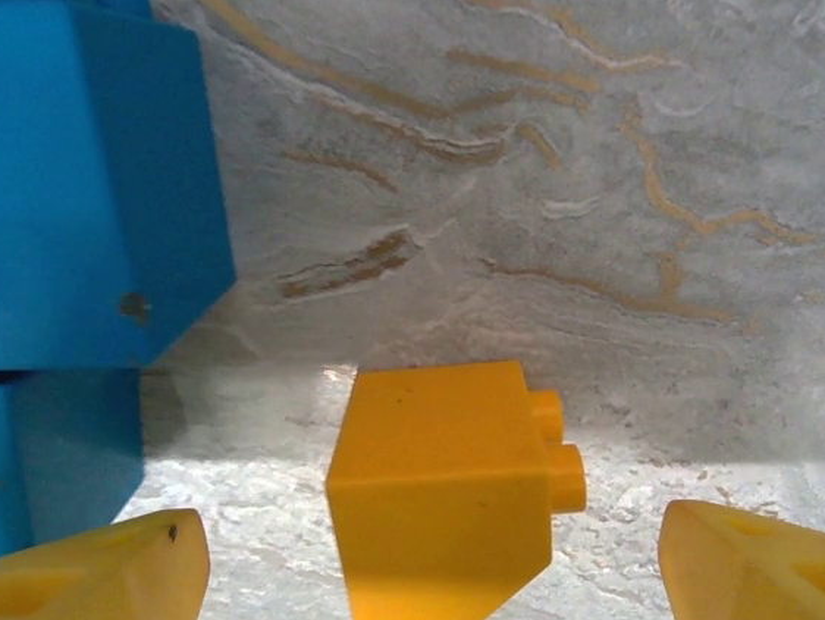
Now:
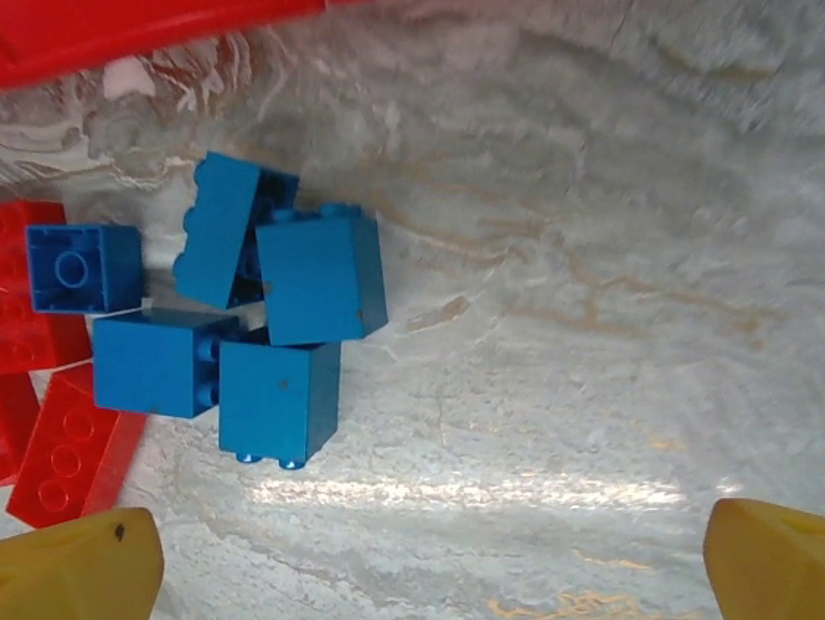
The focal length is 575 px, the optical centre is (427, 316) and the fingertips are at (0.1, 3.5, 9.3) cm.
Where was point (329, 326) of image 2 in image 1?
[42, 329]
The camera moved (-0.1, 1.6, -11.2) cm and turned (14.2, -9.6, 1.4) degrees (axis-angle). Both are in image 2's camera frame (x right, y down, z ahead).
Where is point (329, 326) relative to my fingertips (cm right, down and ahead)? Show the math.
In image 1: (42, 329)
Lens distortion: small
With the camera's turn undone = (42, 329) rotated by (-14.2, 9.6, -1.4) degrees = (160, 476)
Shift in x = 160 − 329 = -169 px
Pixels from centre = 160 − 427 = -267 px
Depth = (focal length × move right − pixels from centre × move ahead) / shift = (575 × (-0.1) − (-267) × (-11.2)) / (-169) = (-57.5 − 2990.4) / (-169) = -3047.9 / (-169) = 18.0 cm
Right of the camera = (x − centre x) × depth / focal length = (329 − 427) × 18.0 / 575 = -3.1 cm
Down from the camera = (y − centre y) × depth / focal length = (326 − 316) × 18.0 / 575 = 0.3 cm
Offset = (right, down, depth) − fingertips = (-3.1, 0.3, 18.0) − (0.1, 3.5, 9.3) = (-3.2, -3.2, 8.7) cm
If I closed now, would that point be between the fingertips? no
